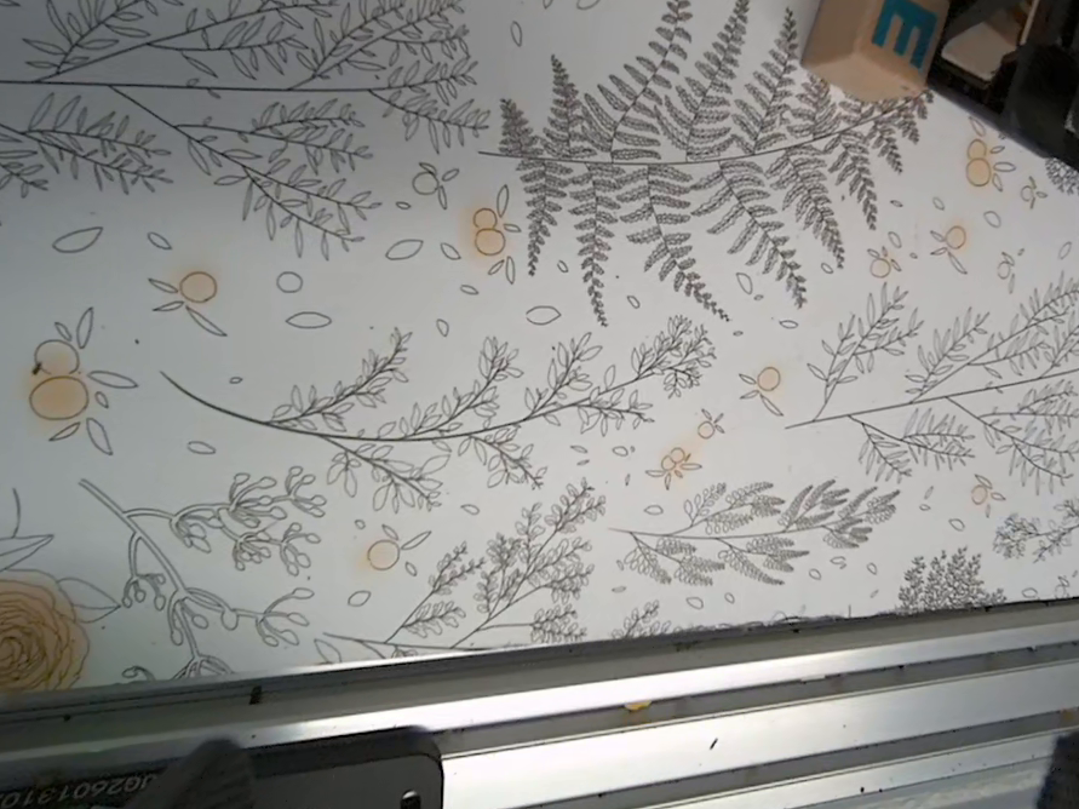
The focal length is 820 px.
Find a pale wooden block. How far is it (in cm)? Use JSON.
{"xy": [873, 36], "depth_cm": 25.1}
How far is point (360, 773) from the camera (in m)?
0.246
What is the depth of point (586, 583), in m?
0.272
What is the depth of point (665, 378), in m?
0.272
